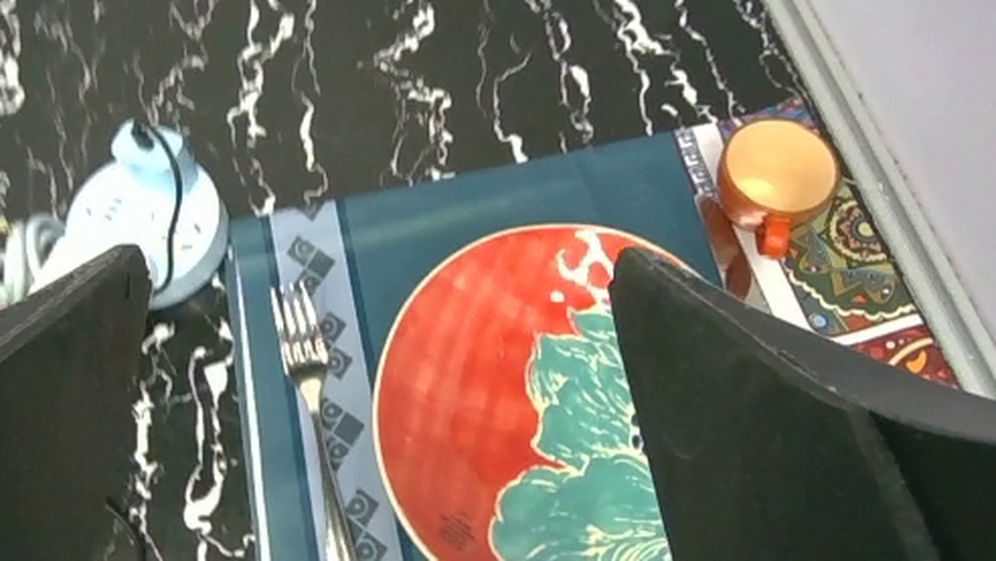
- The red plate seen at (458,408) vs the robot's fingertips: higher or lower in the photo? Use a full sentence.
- The red plate seen at (458,408) is lower in the photo.
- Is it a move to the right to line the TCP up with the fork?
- No.
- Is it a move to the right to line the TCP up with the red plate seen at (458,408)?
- Yes.
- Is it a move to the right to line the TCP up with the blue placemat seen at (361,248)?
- No.
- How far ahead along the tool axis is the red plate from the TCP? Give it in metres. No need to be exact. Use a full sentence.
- The gripper's remaining advance to be level with the red plate is 0.10 m.
